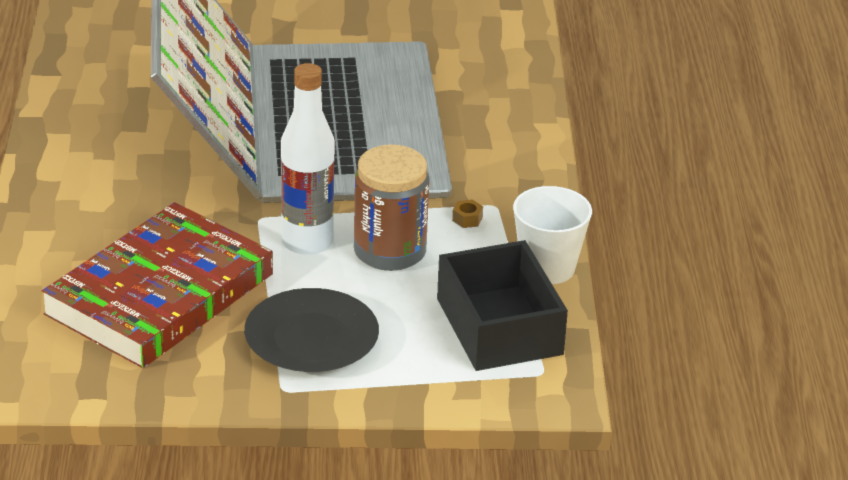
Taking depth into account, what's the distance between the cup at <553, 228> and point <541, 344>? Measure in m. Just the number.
0.20

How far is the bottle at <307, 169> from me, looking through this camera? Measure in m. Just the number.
2.53

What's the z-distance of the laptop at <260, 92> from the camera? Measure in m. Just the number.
2.86

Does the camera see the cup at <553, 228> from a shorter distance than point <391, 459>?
Yes.

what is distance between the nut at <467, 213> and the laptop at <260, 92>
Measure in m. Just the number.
0.36

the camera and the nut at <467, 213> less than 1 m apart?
No.

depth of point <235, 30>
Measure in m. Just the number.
2.91

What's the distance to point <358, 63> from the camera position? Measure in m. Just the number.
2.92

